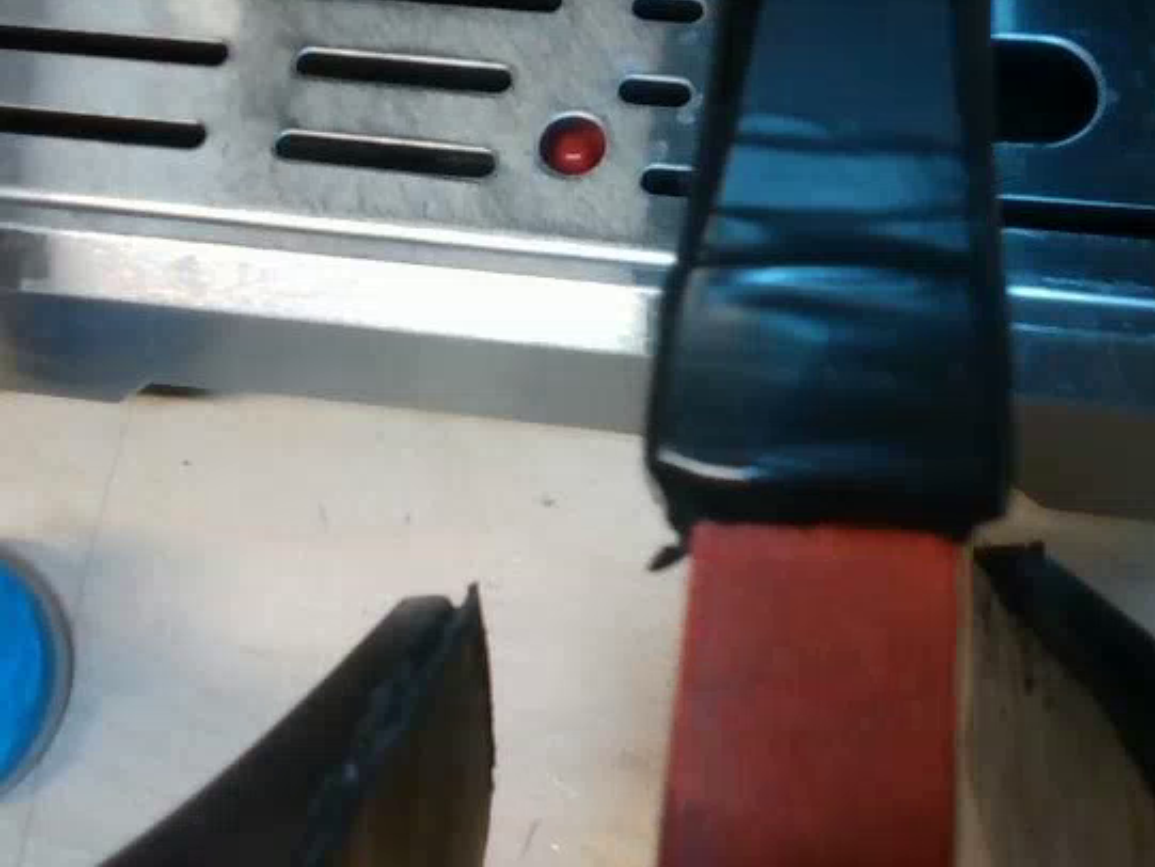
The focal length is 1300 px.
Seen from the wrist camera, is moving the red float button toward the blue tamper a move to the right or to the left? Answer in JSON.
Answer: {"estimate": "left"}
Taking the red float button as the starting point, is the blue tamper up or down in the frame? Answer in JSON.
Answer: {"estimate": "down"}
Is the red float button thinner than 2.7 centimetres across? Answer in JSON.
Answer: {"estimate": true}
